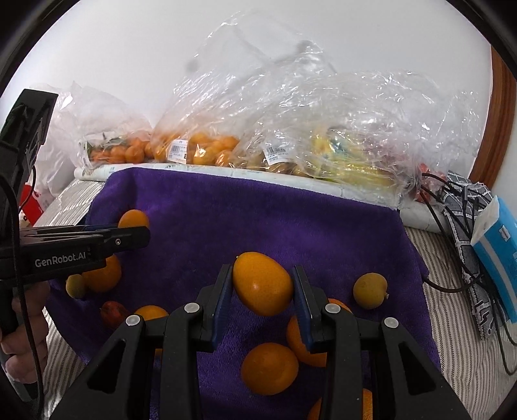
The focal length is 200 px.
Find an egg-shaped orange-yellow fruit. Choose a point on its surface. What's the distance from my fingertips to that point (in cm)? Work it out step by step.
Where the fingertips would meet: pixel (264, 275), depth ≈ 12.9 cm
Egg-shaped orange-yellow fruit: pixel (262, 283), depth ≈ 9.9 cm
Forward = object depth - fingertip depth = 9.9 - 12.9 = -3.0 cm
Right of the fingertips ≈ -0.1 cm
Down from the fingertips ≈ -0.4 cm
Straight-line distance = √(forward² + right² + down²) = √((-3.0)² + (-0.1)² + (-0.4)²) = 3.0 cm
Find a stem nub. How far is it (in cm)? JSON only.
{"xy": [386, 295], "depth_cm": 11.6}
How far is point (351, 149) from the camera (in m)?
0.204
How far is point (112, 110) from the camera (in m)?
0.234
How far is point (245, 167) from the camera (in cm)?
23.7
